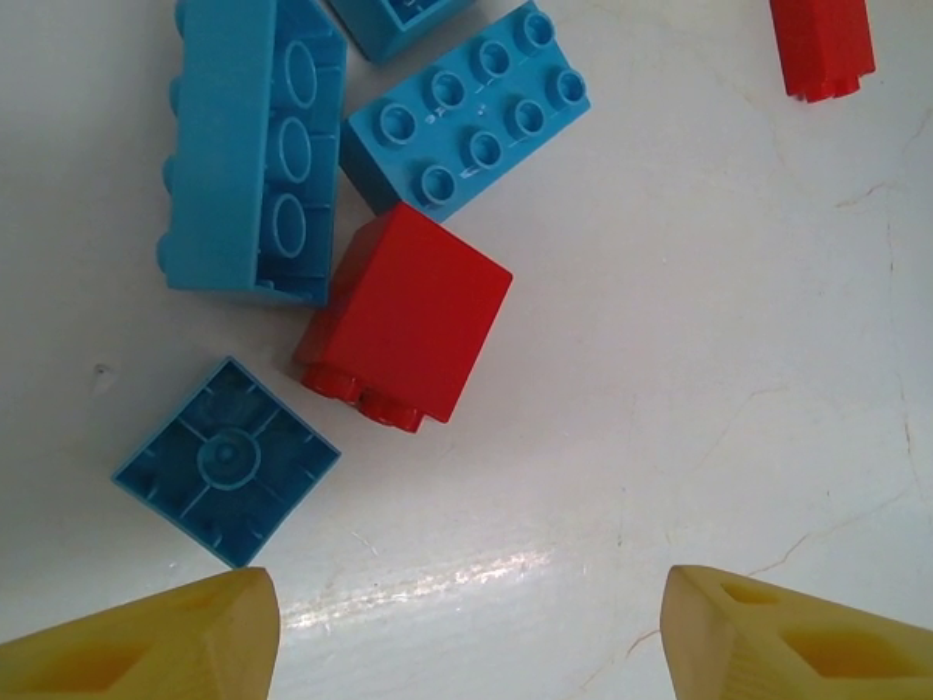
[request] If the loose red brick at column 407, row 318 slid into the long blue brick at column 256, row 148, which way would the long blue brick at column 256, row 148 get knocked from the camera's view, left or right?
[reply] Left
[request] A tight bounding box around the upturned blue square brick at column 225, row 458 must grow to also include the loose red brick at column 407, row 318. Which side edge has to be pushed outward, the right or left one?
[reply] Right
[request] Scanning the photo bottom row first and moving up, which gets encountered later, the loose red brick at column 407, row 318 or the long blue brick at column 256, row 148?
[reply] The long blue brick
[request] Would lifting the upturned blue square brick at column 225, row 458 straight up in the picture leave it on the left side of the image?
[reply] Yes
